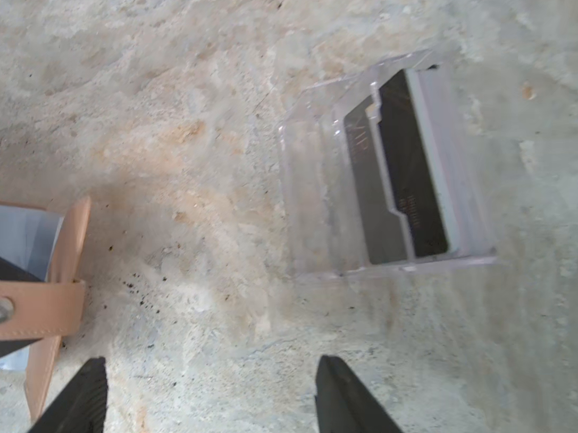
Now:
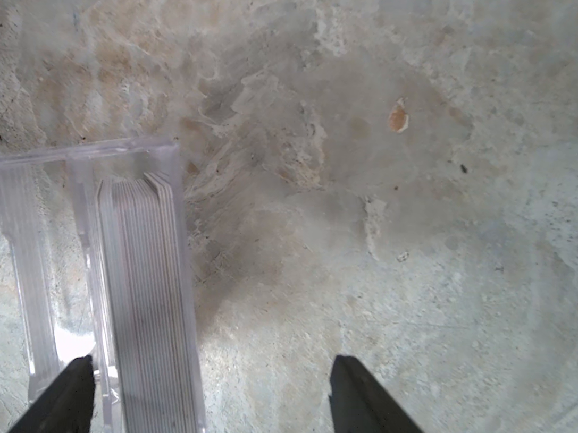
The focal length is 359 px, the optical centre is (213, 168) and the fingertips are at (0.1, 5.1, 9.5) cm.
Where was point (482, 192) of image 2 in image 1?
out of view
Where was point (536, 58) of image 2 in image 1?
out of view
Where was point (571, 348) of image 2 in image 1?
out of view
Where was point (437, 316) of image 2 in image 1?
out of view
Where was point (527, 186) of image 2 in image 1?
out of view
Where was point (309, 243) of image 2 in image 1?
[483, 170]
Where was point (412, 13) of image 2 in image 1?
[520, 37]
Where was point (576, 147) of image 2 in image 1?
out of view
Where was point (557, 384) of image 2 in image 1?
out of view
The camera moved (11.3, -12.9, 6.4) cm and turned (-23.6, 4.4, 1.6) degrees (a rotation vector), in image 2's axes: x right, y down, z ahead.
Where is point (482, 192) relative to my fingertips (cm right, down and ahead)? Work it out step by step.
Match in image 1: out of view, so can't triangulate
Depth by eye: about 14.9 cm
Right of the camera = (x - centre x) * depth / focal length = (482 - 213) * 14.9 / 359 = 11.2 cm
Down from the camera = (y - centre y) * depth / focal length = (192 - 168) * 14.9 / 359 = 1.0 cm
From the fingertips = (right, down, depth) - fingertips = (11.2, 1.0, 14.9) - (0.1, 5.1, 9.5) = (11.1, -4.1, 5.4) cm
Between the fingers? no
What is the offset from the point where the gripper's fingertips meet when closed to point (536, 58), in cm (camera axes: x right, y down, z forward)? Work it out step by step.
Match in image 1: out of view, so can't triangulate
Depth by eye: about 14.2 cm
Right of the camera: about 12.9 cm
Down from the camera: about -4.1 cm
From the fingertips = (right, down, depth) - fingertips = (12.9, -4.1, 14.2) - (0.1, 5.1, 9.5) = (12.8, -9.2, 4.7) cm
Between the fingers? no
